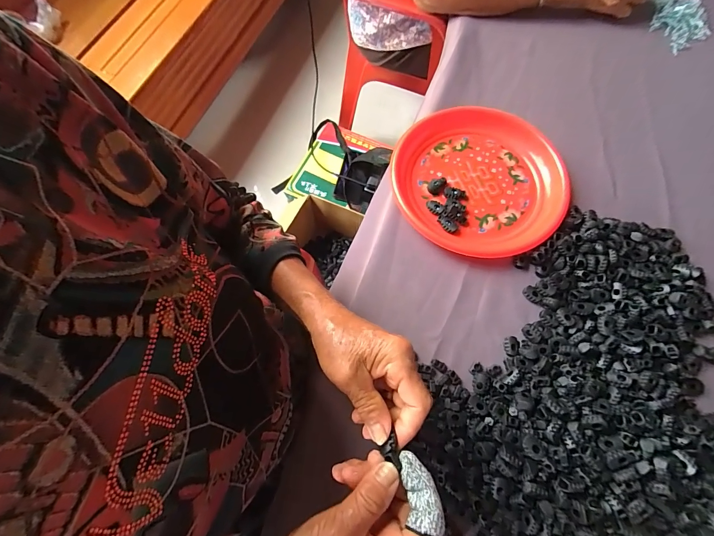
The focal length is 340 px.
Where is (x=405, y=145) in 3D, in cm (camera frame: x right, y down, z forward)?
(6.8, -16.9, 46.4)

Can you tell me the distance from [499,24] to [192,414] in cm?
72.1

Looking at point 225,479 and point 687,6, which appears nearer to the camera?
point 225,479

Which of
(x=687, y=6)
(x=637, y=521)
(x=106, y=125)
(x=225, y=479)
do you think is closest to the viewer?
(x=106, y=125)

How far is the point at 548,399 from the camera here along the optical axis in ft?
1.11

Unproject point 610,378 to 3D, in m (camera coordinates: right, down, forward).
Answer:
(0.270, 0.117, 0.358)

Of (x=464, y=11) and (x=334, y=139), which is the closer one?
(x=464, y=11)

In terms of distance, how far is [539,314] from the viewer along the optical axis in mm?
398

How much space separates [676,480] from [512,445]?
14.8 centimetres

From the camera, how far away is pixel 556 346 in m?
0.38

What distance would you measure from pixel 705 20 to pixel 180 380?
89.8cm

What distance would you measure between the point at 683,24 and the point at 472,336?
0.65 metres

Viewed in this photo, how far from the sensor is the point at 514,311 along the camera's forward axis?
401 mm

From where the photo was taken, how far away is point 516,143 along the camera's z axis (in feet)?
1.55

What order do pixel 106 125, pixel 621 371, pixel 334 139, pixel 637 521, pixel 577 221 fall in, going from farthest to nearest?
pixel 334 139 → pixel 577 221 → pixel 621 371 → pixel 637 521 → pixel 106 125

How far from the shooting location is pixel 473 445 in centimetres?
35.0

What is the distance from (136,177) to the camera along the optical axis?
0.671 feet

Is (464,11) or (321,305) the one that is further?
(464,11)

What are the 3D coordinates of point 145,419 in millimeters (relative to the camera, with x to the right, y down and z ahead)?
(-113, 81, 181)

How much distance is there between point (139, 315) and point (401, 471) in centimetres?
19.5

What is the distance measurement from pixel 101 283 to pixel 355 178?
854mm

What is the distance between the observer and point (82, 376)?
150mm

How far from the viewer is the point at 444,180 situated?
18.11 inches
